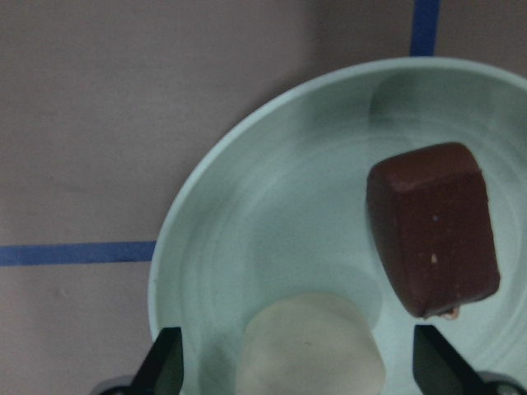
Q: If this image were projected onto a thin translucent screen, which side of the cream bun seen at column 309, row 346 would the brown bun seen at column 432, row 225 seem to be on, right or left, to someone standing beside the projector?
A: Right.
Q: Suppose I flip the picture like a mirror. Where does the cream bun seen at column 309, row 346 land relative to the brown bun seen at column 432, row 225: left or right?
A: Right.
Q: In top-left-origin pixel coordinates, would checking whether the y of the cream bun seen at column 309, row 346 exceeds the y of the brown bun seen at column 432, row 225 return true?
A: Yes.
Q: Moving your eyes upward from the bottom of the picture, which do you hit first: the cream bun seen at column 309, row 346 or the brown bun seen at column 432, row 225?
A: The cream bun.
